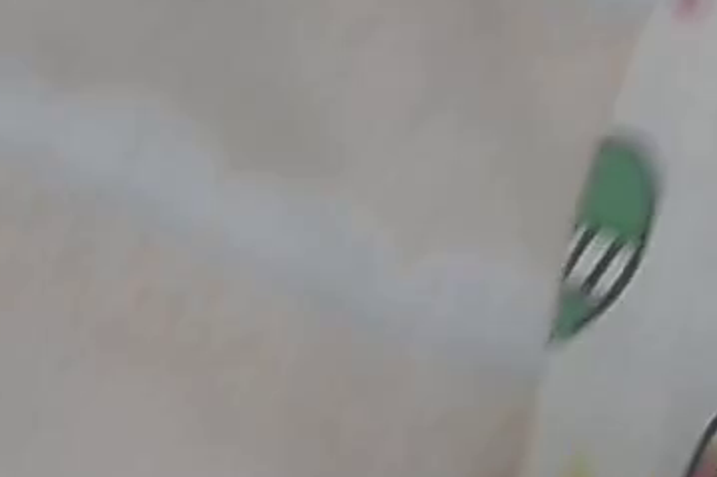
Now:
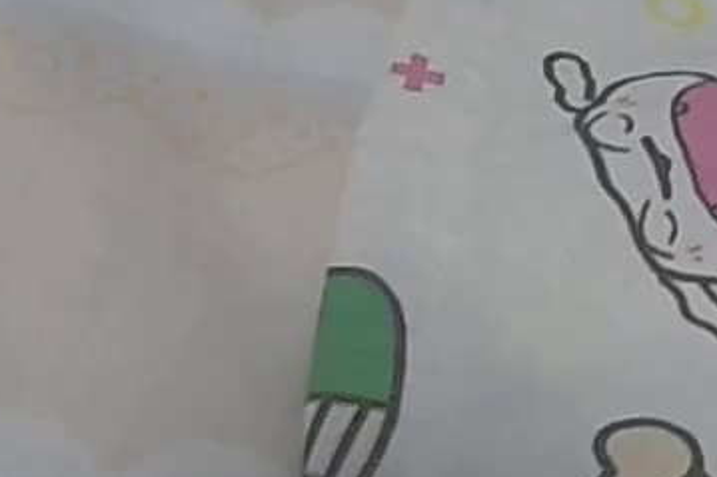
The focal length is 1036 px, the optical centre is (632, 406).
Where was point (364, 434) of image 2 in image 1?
[616, 263]
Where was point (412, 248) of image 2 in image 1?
[670, 134]
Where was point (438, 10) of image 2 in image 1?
out of view
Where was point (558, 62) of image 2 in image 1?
out of view
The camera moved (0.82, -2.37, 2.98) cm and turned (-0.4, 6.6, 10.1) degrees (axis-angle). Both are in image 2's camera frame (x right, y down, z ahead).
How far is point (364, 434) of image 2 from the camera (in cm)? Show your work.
Same point in image 1: (616, 263)
Lens distortion: small
With the camera's turn undone = (616, 263) rotated by (0.4, -6.6, -10.1) degrees = (471, 270)
Parallax in y = 270 − 434 = -164 px
Pixels from centre = 270 − 406 = -136 px
Depth = (focal length × move down − pixels from centre × move ahead) ÷ parallax = (1036 × (-2.37) − (-136) × 2.98) ÷ (-164) = (-2455.32 − (-405.28)) ÷ (-164) = -2050.04 ÷ (-164) = 12.5 cm
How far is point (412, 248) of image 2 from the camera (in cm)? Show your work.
Same point in image 1: (670, 134)
Lens distortion: small
With the camera's turn undone = (670, 134) rotated by (0.4, -6.6, -10.1) degrees = (502, 133)
Parallax in y = 133 − 248 = -115 px
Pixels from centre = 133 − 406 = -273 px
Depth = (focal length × move down − pixels from centre × move ahead) ÷ parallax = (1036 × (-2.37) − (-273) × 2.98) ÷ (-115) = (-2455.32 − (-813.54)) ÷ (-115) = -1641.78 ÷ (-115) = 14.3 cm
